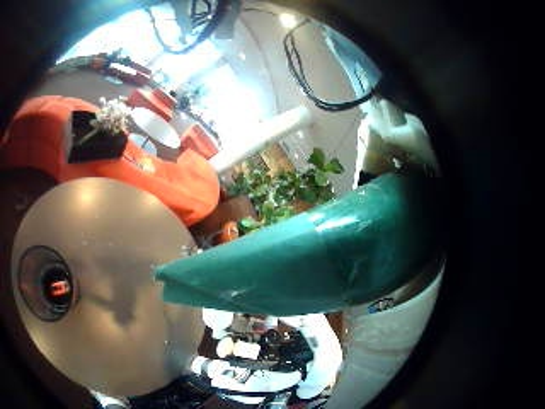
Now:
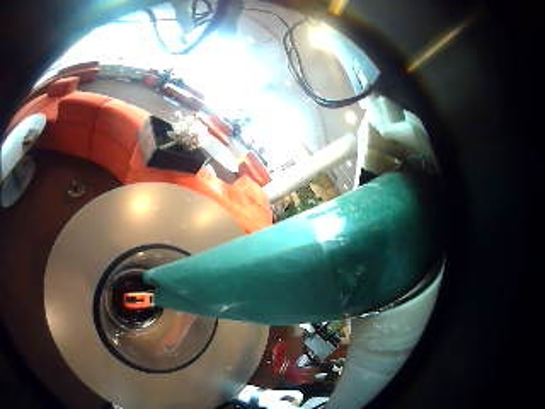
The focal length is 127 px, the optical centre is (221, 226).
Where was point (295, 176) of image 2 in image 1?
[244, 147]
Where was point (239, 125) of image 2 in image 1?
[187, 97]
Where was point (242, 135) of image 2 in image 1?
[191, 107]
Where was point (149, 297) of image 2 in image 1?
[63, 284]
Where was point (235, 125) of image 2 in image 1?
[183, 98]
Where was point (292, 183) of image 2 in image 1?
[241, 153]
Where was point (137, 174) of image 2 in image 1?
[66, 172]
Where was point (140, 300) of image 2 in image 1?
[59, 289]
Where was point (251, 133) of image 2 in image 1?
[200, 105]
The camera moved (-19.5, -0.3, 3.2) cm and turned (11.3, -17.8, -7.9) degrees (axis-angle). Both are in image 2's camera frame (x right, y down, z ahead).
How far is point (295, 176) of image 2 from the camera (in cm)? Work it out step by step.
Match in image 1: (244, 147)
Lens distortion: too large to triangulate
Estimated depth ≈ 262.8 cm
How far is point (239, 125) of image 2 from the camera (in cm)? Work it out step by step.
Match in image 1: (187, 97)
Lens distortion: too large to triangulate
Estimated depth ≈ 440.6 cm
